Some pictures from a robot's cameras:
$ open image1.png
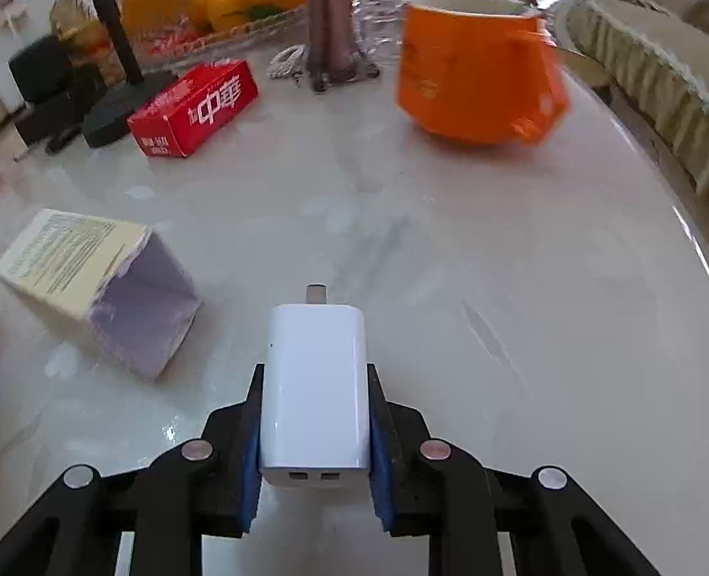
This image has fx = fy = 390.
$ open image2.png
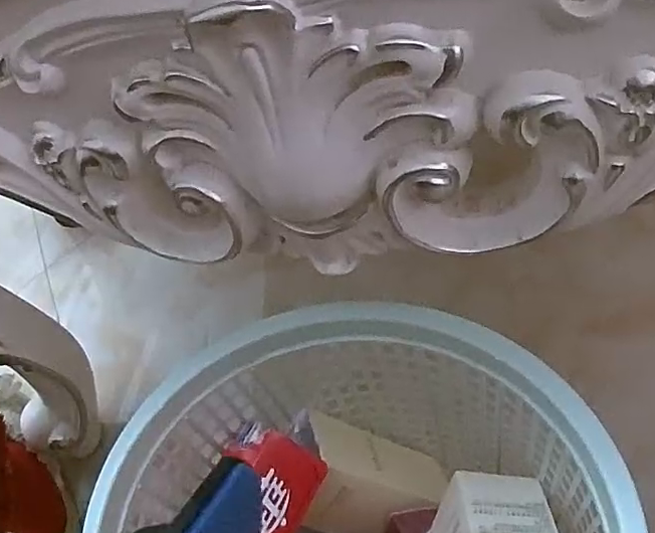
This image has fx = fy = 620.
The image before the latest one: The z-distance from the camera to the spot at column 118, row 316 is 117 mm.
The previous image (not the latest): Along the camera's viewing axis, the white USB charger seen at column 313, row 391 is 93 mm out.
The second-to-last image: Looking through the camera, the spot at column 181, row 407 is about 137 mm away.
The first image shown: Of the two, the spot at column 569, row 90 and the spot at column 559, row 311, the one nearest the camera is the spot at column 559, row 311.
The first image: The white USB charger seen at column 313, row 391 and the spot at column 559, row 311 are 110 mm apart.
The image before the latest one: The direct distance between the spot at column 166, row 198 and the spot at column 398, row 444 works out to 209 mm.
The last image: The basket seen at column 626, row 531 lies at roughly 191 mm from the camera.
